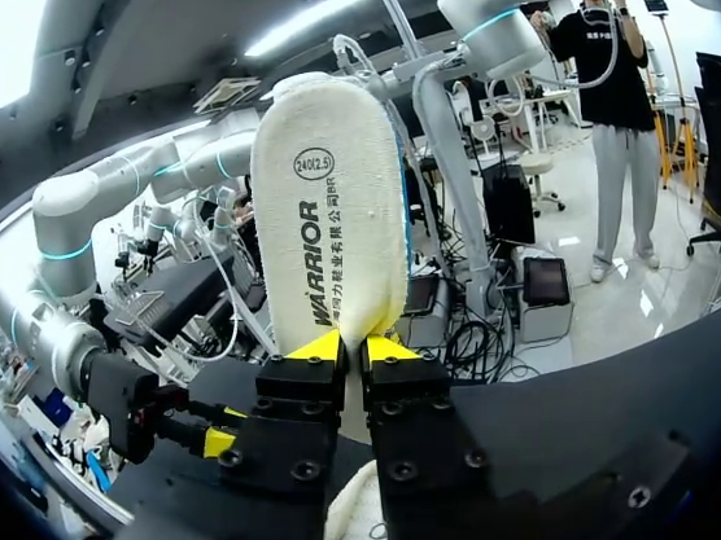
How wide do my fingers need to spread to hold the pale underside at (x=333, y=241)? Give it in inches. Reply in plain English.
Edge to edge, the pale underside at (x=333, y=241) spans 2.1in.

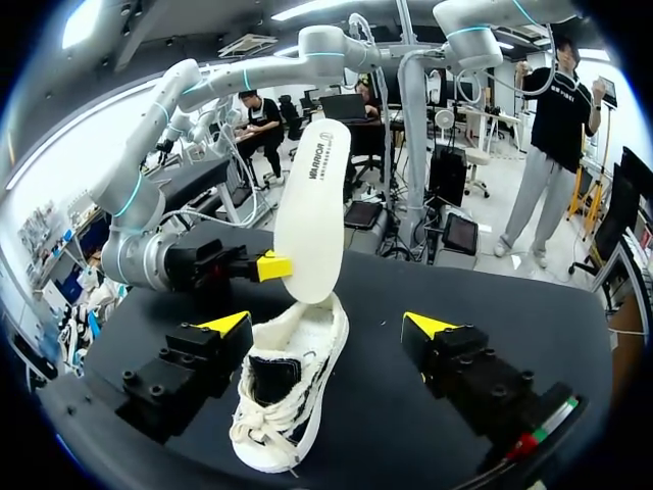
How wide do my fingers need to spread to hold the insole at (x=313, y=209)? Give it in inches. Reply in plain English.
Edge to edge, the insole at (x=313, y=209) spans 3.0in.

